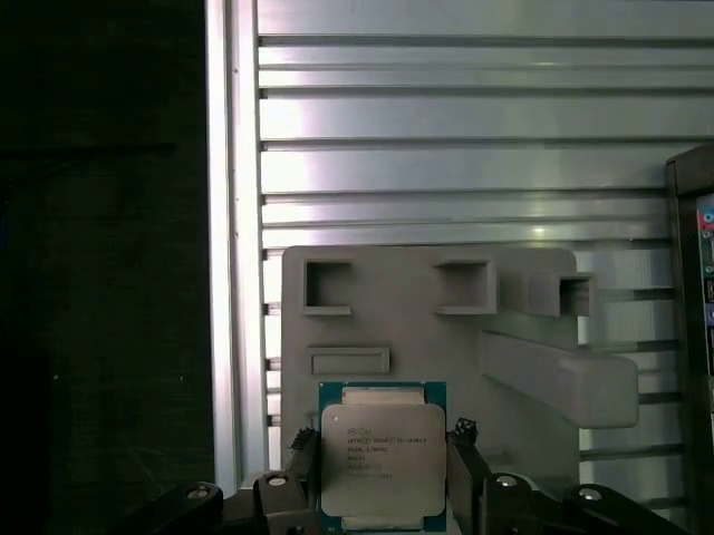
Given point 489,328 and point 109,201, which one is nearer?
point 489,328

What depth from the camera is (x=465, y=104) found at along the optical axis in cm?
33.4

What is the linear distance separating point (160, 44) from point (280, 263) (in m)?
1.104

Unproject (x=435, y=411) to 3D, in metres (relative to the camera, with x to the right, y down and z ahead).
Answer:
(0.028, 0.048, 0.152)

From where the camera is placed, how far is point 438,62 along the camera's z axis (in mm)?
334

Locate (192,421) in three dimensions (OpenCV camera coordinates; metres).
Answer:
(-0.413, 0.376, 1.113)

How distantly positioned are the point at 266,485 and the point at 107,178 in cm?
122.8

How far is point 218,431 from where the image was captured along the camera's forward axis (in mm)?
314

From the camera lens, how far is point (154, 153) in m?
1.136

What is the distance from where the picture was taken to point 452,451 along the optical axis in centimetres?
14.2

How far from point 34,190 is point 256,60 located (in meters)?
1.093

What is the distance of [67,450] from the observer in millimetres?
1098

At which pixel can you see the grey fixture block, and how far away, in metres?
(446,336), 0.320 metres

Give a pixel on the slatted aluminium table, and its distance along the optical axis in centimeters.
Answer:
[446,134], 33.2 centimeters

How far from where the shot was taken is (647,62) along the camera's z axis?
343 mm

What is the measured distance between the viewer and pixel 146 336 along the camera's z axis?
112.1 centimetres

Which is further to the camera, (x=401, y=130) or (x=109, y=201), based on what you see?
(x=109, y=201)

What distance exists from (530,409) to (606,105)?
241mm
